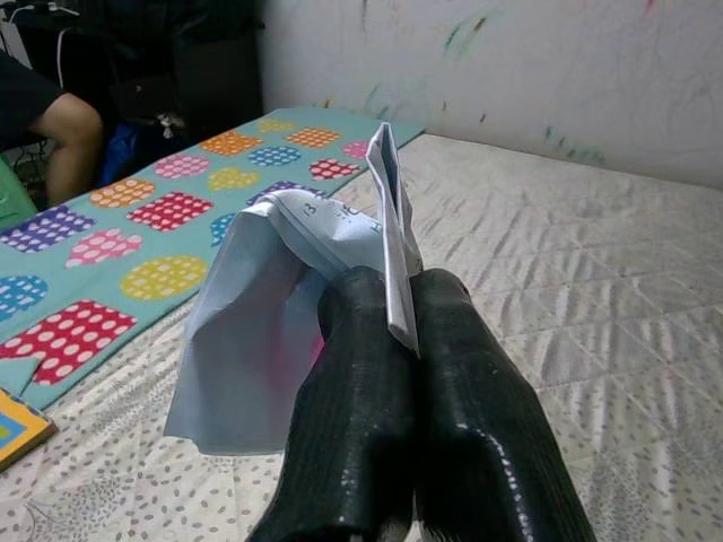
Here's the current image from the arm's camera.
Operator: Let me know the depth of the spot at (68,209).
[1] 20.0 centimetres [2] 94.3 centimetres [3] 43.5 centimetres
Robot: 2
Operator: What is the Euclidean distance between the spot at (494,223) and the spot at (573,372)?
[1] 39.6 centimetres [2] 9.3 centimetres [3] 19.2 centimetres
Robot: 1
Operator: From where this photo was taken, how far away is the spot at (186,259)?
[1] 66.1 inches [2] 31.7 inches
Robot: 2
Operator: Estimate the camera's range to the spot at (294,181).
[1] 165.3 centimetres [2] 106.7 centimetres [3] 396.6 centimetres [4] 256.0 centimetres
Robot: 2
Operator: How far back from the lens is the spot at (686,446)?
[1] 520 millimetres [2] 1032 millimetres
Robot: 1
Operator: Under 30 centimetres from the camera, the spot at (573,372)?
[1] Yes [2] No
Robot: 2
